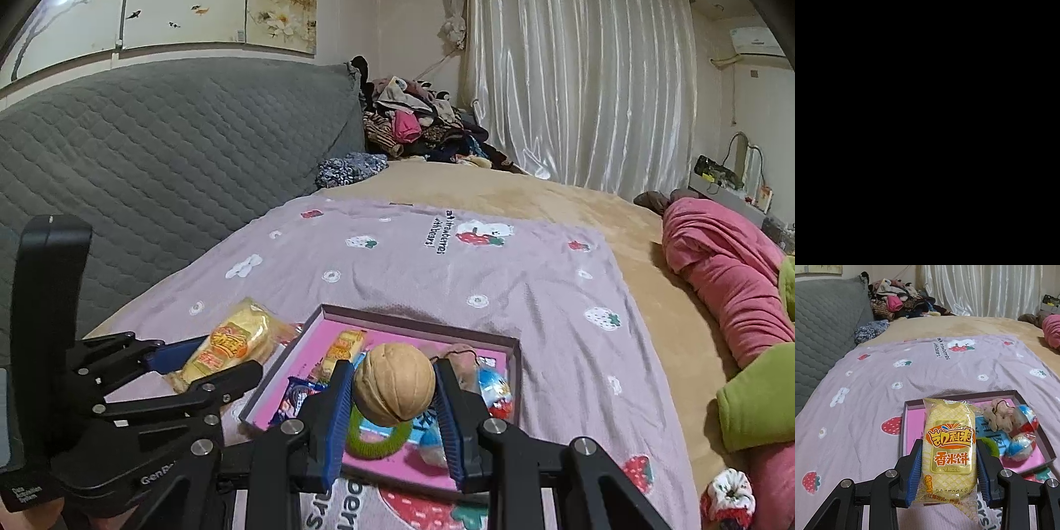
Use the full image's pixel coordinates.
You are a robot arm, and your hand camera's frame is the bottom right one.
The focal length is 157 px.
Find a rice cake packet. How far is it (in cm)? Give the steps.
Pixel: (949, 452)
Opposite edges: (922, 450), (976, 454)
Apparent size = sqrt((976 - 922)**2 + (454 - 450)**2) = 54 px
Physical size ~ 3.7 cm
Depth = focal length * physical size / apparent size = 157 * 3.7 / 54 = 10.8 cm
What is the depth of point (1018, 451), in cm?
25.9
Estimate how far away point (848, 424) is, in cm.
34.9
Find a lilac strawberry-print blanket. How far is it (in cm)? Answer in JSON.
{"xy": [927, 371], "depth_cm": 52.2}
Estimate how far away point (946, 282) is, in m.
1.797
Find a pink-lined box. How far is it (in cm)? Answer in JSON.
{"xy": [1035, 457], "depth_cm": 28.5}
